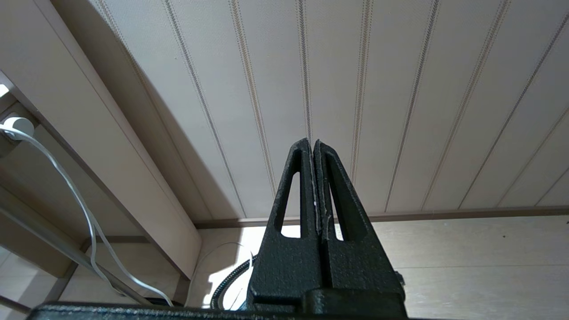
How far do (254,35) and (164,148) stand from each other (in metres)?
0.442

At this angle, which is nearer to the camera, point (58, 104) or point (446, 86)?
point (58, 104)

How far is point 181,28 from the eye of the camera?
0.565m

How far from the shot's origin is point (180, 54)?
607mm

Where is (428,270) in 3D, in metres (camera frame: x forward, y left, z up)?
(0.915, -0.463, -0.361)

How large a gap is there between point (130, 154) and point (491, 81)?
845 millimetres

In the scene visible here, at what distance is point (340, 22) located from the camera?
0.543 meters

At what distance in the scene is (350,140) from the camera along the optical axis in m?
0.773

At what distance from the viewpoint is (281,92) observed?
667 millimetres

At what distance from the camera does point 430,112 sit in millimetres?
692

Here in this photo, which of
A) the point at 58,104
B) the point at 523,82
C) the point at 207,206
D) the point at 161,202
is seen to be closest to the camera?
the point at 58,104

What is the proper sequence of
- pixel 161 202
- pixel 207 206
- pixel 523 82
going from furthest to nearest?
pixel 207 206, pixel 161 202, pixel 523 82

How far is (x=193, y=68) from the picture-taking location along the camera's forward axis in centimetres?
62.9

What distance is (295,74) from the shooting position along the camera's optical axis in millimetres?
629

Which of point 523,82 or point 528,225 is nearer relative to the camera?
point 523,82

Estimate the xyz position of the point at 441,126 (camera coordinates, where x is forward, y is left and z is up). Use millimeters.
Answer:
(725, -399, 83)

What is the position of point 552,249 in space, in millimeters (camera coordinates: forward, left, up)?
(958, -911, -307)

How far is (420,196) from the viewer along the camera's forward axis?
954 millimetres

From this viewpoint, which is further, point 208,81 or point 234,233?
point 234,233

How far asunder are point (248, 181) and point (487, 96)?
0.688 m

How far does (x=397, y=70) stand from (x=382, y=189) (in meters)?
0.444

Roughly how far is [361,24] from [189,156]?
585 mm

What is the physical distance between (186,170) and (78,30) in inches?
17.87
